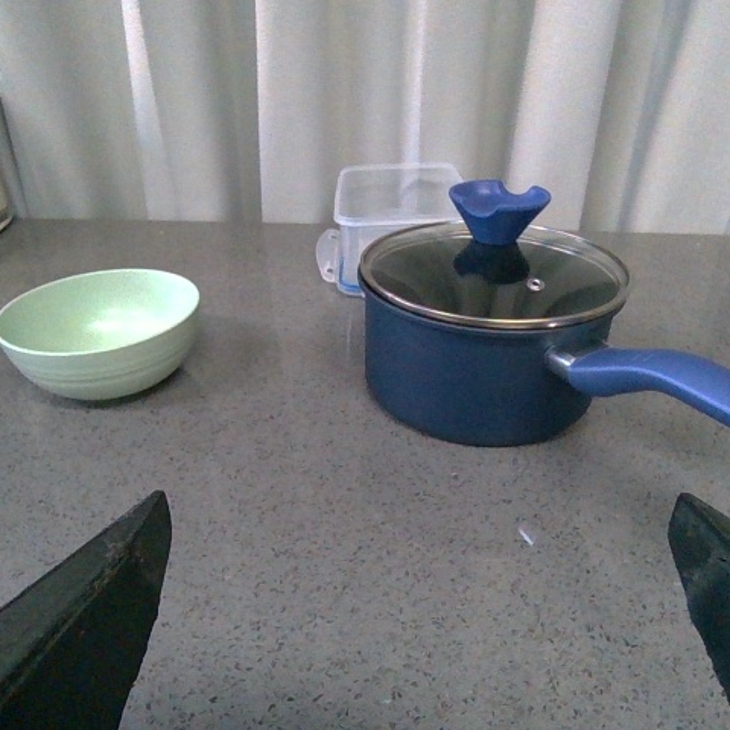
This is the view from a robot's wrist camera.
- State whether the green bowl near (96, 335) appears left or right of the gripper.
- left
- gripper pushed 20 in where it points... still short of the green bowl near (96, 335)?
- no
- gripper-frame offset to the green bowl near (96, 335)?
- 8.5 in to the left; 5.6 in down; 13.7 in forward
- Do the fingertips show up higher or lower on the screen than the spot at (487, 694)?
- higher
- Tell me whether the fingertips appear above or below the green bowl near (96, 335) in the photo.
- below
